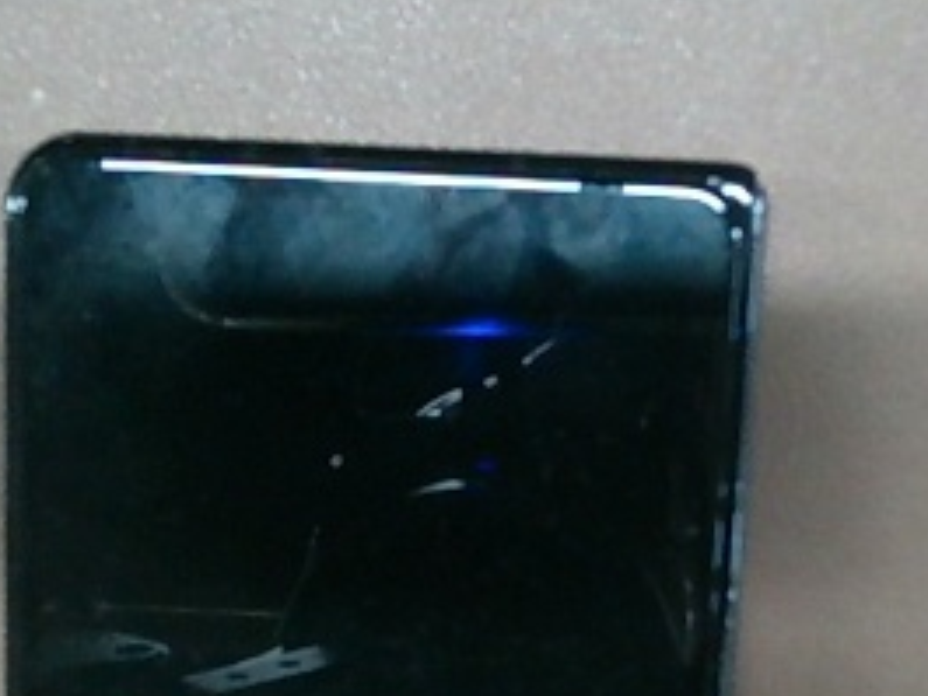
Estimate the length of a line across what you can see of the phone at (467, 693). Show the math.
Actual size ~ 6.9 cm
Edges: (9, 692), (724, 695)
Size in the image = sqrt((724 - 9)**2 + (695 - 692)**2) = 715 px
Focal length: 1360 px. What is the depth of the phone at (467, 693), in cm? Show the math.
Distance from the camera = focal length * actual size / size in the image = 1360 * 6.9 / 715 = 13.1 cm
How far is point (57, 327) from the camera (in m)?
0.125
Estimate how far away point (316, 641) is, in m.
0.129
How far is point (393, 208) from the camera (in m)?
0.124
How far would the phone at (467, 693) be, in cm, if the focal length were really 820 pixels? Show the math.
Distance from the camera = focal length * actual size / size in the image = 820 * 6.9 / 715 = 7.9 cm
